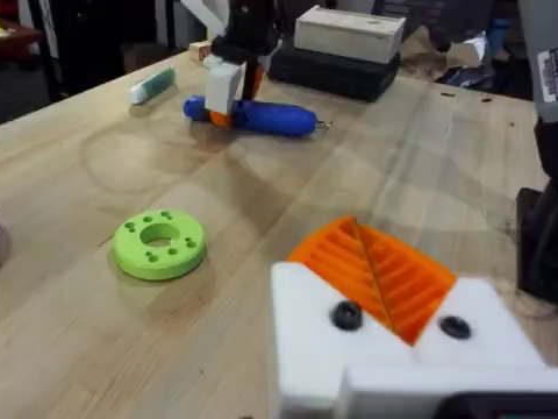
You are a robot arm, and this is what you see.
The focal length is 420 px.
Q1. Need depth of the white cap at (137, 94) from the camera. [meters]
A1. The camera is 0.690 m from the white cap at (137, 94).

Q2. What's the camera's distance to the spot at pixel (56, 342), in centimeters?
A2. The spot at pixel (56, 342) sits about 31.9 cm away.

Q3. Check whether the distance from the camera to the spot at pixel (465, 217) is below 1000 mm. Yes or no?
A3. yes

